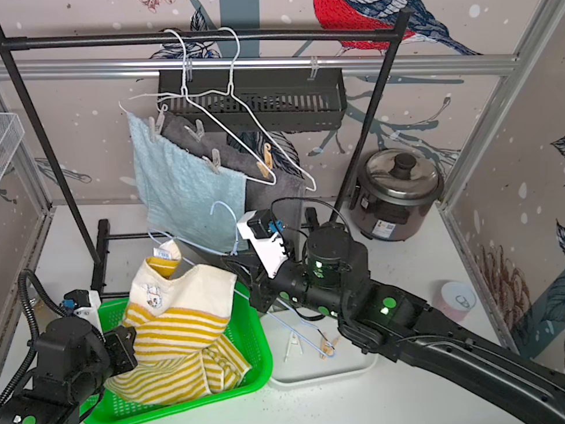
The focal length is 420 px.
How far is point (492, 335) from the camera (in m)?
0.958
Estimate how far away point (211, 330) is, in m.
0.788
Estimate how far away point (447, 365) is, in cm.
47.5
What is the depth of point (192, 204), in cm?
89.1
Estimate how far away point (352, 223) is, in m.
1.176
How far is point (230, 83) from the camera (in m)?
0.707
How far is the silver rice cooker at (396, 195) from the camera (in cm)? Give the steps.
Real span ≈ 23.7 cm
Edges: (390, 242), (403, 148)
Apparent span = sqrt((403 - 390)^2 + (242 - 148)^2) = 95 px
Depth = focal length * real span / apparent span = 420 * 23.7 / 95 = 104.8 cm
